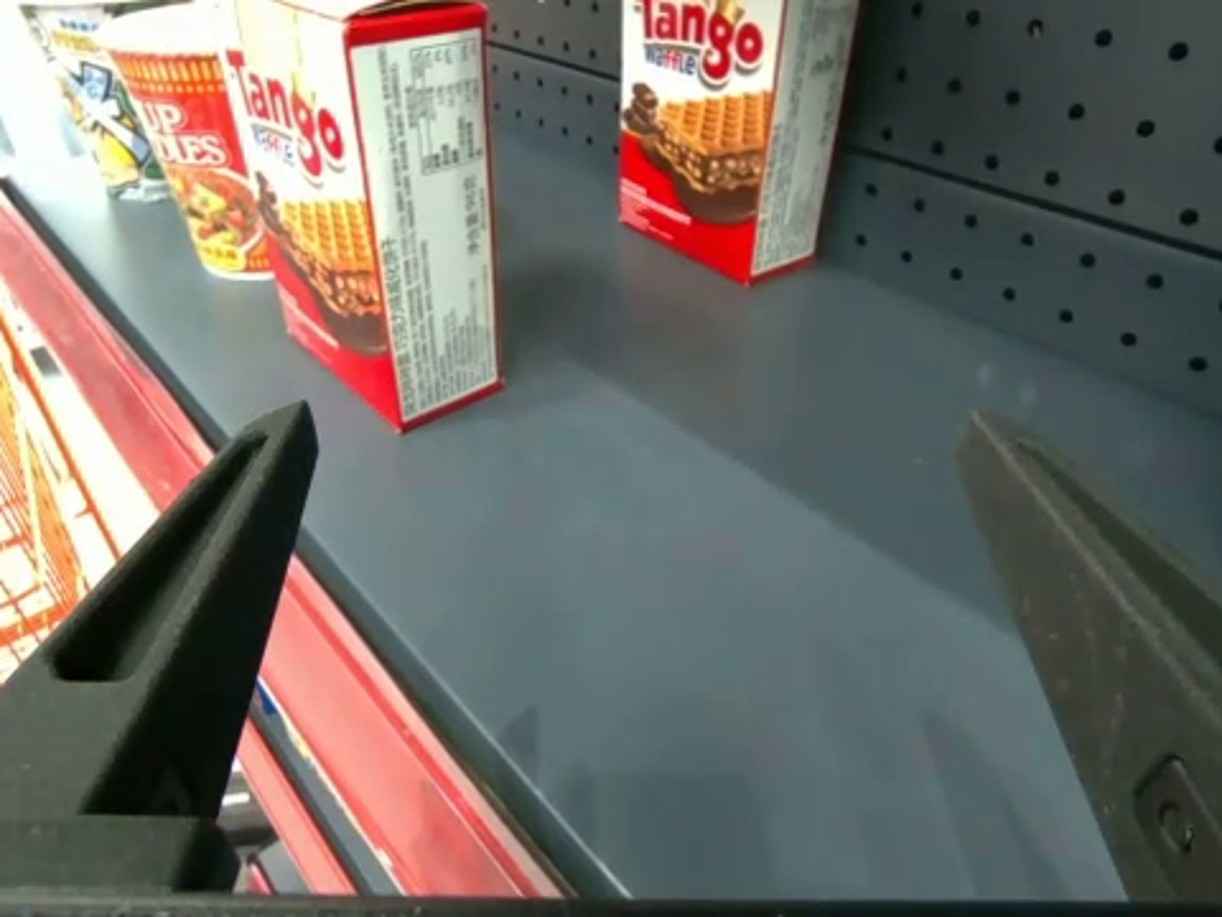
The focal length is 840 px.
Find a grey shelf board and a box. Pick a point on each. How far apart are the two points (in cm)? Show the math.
Grey shelf board: pixel (650, 561), depth: about 24.0 cm
Box: pixel (734, 62), depth: about 32.2 cm
Gap across the image: about 18.8 cm
Depth gap = 32.2 - 24.0 = 8.2 cm
Straight-line distance = sqrt(gap across the image^2 + depth gap^2) = sqrt(18.8^2 + 8.2^2) = 20.5 cm
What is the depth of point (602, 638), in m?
0.220
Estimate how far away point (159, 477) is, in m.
0.315
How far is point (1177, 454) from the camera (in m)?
0.278
